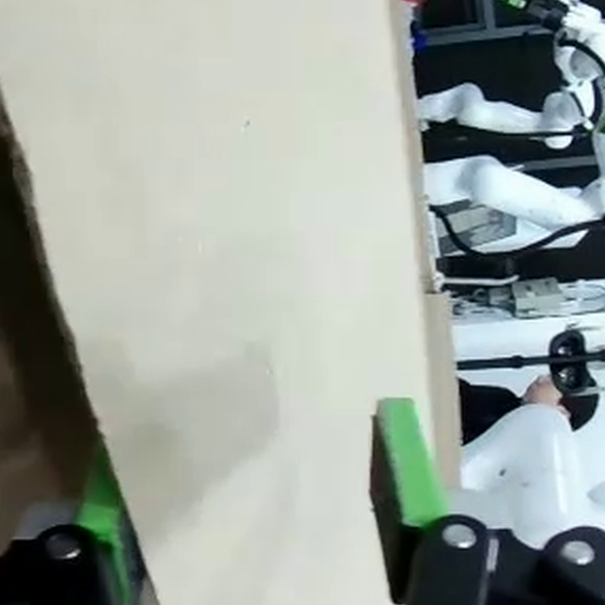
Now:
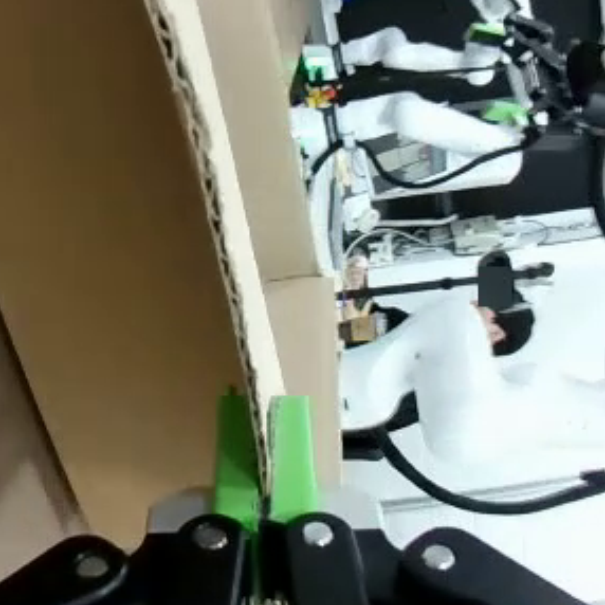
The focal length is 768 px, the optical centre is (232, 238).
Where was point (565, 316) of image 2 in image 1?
out of view
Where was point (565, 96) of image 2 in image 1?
out of view
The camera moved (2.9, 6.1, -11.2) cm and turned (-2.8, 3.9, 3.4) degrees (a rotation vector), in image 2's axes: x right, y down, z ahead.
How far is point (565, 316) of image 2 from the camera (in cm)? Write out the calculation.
Same point in image 1: out of view, so can't triangulate
Estimated depth ≈ 442.8 cm
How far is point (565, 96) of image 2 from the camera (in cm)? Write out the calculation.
Same point in image 1: out of view, so can't triangulate
Estimated depth ≈ 72.2 cm
